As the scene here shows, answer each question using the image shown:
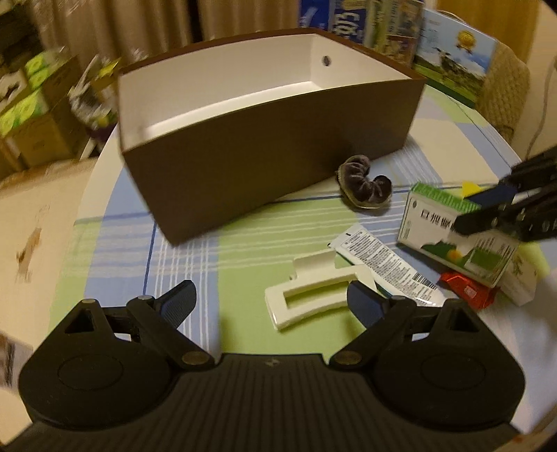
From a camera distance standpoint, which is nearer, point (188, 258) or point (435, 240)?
point (435, 240)

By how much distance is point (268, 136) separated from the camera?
0.671ft

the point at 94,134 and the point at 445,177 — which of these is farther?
the point at 94,134

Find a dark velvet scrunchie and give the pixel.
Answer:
(366,187)

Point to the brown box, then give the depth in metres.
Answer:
(272, 156), 0.224 metres

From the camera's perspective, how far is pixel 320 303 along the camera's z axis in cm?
19.3

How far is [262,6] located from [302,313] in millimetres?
1474

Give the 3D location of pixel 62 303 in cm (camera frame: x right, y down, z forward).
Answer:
(-22.3, 8.8, 19.7)

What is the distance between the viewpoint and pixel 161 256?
0.787 feet

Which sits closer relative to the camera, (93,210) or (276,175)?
(276,175)

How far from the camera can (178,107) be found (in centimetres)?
37.6

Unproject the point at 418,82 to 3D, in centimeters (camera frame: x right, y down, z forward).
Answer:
(17.6, -16.6, 24.3)

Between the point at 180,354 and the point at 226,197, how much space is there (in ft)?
0.603

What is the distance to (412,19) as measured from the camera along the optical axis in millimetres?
379

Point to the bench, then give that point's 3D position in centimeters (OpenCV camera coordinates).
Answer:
(244,243), at (-2.7, 2.2, 25.0)

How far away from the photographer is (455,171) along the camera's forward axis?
315 mm

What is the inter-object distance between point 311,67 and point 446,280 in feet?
1.414

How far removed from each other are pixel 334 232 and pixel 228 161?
0.412 ft

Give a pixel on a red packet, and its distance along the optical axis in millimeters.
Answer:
(467, 294), 187 millimeters

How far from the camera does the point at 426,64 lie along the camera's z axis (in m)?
0.476

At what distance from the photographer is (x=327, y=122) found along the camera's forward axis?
8.89 inches

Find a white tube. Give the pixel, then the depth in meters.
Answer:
(383,264), 0.221 meters
